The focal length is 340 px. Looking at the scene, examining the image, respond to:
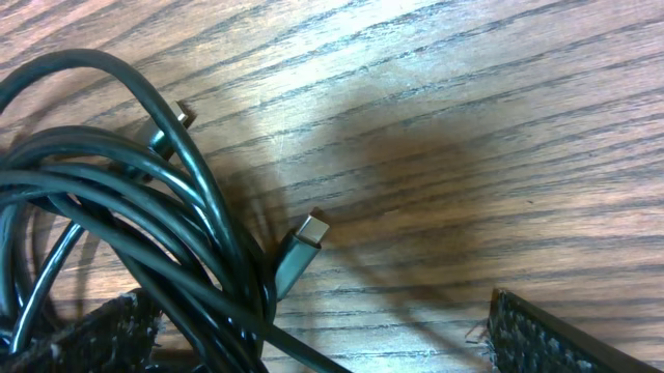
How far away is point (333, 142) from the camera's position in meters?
0.098

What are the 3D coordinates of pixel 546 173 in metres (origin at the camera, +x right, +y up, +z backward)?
(0.058, 0.003, -0.089)

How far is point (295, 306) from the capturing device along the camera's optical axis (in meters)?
0.108

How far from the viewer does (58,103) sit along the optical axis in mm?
112

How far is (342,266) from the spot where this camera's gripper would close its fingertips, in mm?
14

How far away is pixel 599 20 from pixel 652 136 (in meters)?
0.032

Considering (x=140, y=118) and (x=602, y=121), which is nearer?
(x=602, y=121)

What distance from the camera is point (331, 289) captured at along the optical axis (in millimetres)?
105

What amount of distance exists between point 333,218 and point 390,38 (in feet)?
0.174

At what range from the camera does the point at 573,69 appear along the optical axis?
8.4 centimetres

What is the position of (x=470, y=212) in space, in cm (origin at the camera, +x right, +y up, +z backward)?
(4.0, -0.8, -9.4)

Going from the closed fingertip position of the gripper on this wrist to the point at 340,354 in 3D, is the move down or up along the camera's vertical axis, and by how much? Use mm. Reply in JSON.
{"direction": "down", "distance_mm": 20}

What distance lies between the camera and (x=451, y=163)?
3.66 inches

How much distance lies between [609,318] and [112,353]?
12.6 cm

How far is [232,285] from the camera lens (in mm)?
86

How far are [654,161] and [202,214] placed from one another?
0.378 ft

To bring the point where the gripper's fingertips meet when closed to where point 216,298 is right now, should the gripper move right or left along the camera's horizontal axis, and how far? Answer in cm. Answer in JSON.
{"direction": "left", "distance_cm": 2.7}

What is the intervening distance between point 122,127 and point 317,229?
7.2 centimetres

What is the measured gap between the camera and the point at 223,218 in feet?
0.276

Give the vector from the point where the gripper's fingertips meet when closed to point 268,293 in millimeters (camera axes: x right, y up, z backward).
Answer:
(-17, 3, -3)

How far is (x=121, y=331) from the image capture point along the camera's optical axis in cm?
7.5

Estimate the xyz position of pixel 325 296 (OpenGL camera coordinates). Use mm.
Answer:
(-1, -35, -106)

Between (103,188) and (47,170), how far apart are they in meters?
0.018
